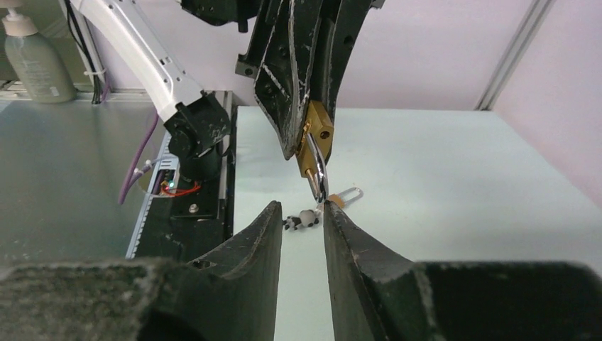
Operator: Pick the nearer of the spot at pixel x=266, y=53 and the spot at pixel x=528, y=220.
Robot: spot at pixel x=266, y=53
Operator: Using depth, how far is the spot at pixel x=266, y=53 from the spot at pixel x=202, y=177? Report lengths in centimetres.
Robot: 34.8
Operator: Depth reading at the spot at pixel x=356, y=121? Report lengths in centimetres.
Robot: 74.3
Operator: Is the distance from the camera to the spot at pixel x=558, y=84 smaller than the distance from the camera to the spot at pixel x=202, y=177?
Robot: No.
